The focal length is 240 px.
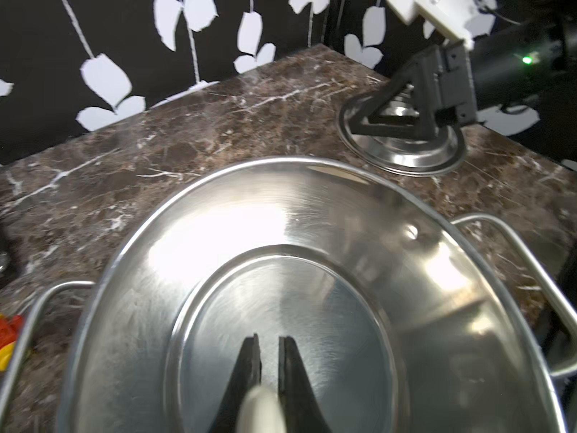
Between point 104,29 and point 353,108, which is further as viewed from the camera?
point 353,108

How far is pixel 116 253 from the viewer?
0.16 meters

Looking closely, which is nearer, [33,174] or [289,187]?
[289,187]

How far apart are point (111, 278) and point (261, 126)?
1.388 feet

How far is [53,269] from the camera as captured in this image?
1.009ft

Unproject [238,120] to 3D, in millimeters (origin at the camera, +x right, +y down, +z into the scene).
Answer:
(-109, -195, 515)

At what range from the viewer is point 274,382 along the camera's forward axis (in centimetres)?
25.4

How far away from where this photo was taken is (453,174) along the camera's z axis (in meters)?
0.47

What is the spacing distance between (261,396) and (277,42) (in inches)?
31.68

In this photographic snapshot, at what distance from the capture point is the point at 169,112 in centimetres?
51.2

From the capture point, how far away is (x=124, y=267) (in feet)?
0.53

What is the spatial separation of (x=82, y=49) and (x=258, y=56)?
1.363ft

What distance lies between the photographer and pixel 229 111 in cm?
53.0

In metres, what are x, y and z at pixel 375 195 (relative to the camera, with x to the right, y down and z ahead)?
(0.072, -0.017, 0.209)

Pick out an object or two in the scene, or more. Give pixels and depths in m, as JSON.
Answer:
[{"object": "blurred white handle", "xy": [259, 408], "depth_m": 0.062}]

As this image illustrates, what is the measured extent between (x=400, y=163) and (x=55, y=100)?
66.0cm

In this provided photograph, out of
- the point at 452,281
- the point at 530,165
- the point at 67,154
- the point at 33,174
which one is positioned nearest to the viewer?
the point at 452,281

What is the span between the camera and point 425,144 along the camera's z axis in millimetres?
492
